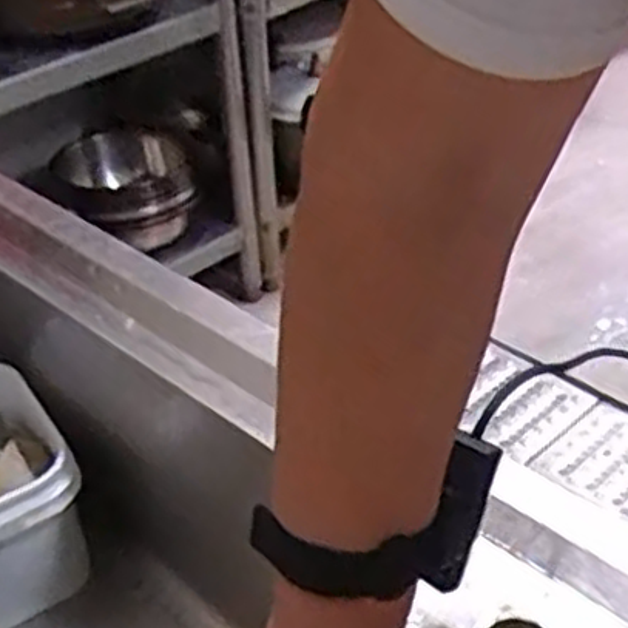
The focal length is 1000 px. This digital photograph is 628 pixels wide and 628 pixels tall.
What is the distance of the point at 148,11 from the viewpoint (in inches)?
65.41

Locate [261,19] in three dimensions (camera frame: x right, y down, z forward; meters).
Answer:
(-0.094, -0.523, 1.836)

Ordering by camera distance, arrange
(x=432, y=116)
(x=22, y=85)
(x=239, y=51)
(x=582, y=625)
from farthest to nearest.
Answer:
(x=239, y=51) → (x=22, y=85) → (x=582, y=625) → (x=432, y=116)

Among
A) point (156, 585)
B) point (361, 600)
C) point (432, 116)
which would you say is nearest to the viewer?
point (432, 116)

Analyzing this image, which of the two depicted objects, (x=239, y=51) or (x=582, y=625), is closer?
(x=582, y=625)

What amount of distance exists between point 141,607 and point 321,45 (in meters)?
1.619

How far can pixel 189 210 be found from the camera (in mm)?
2003

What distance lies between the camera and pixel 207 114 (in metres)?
1.972

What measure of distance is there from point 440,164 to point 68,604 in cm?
62.5

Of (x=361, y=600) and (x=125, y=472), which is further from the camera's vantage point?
(x=125, y=472)

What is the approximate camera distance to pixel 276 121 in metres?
1.987

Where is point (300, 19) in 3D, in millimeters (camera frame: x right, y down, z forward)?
(-29, -615, 2161)

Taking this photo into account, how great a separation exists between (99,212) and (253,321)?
4.305 ft

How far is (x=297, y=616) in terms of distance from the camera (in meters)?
0.407

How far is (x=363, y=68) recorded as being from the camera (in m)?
0.314

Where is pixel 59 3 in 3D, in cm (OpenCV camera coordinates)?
(-38.3, -46.4, 155.1)

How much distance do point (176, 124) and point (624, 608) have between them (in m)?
1.638

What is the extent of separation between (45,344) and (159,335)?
12.2 centimetres

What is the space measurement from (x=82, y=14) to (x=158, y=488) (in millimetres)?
980

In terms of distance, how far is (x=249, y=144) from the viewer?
6.378 feet

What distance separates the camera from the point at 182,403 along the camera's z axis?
0.828 m

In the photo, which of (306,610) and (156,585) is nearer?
(306,610)

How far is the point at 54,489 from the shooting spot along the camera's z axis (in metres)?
0.748
